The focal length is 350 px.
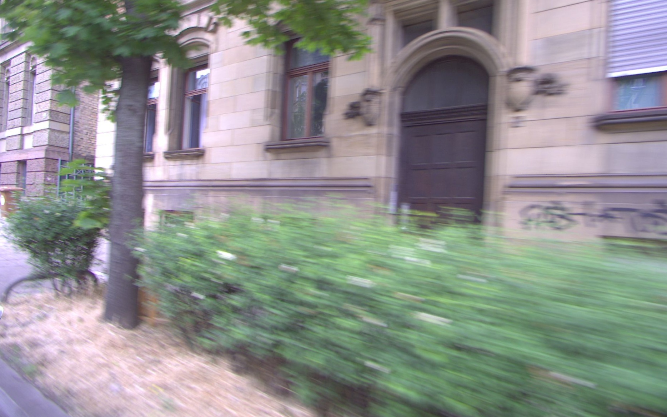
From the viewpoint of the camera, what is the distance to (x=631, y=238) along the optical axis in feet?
11.6

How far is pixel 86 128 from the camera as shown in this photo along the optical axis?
11.8m

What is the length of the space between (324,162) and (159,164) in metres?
4.39

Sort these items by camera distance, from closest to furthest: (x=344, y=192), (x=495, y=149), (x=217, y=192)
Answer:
(x=495, y=149) → (x=344, y=192) → (x=217, y=192)

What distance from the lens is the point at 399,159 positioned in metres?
5.29

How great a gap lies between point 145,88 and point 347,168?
9.72 feet

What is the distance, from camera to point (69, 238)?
3.47 metres

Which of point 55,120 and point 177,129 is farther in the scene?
point 55,120

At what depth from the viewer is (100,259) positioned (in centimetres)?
632

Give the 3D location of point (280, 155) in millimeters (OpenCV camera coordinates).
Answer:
(-904, -864, 6053)

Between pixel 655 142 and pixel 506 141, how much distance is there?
53.1 inches

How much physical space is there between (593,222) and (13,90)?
56.1 feet

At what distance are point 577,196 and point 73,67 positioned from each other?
495 cm

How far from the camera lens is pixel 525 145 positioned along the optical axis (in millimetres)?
4166

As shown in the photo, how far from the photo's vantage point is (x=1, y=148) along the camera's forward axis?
1318 cm

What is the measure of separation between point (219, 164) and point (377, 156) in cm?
332

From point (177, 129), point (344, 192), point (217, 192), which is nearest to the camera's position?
point (344, 192)

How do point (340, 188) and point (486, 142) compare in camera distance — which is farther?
point (340, 188)

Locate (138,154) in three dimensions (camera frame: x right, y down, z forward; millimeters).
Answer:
(-1717, -454, 3112)

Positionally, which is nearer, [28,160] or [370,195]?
[370,195]

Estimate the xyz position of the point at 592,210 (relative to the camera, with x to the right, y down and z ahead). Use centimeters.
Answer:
(271, 2, 368)

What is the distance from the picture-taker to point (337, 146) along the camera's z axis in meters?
5.47

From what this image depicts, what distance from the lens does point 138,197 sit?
3.10 meters
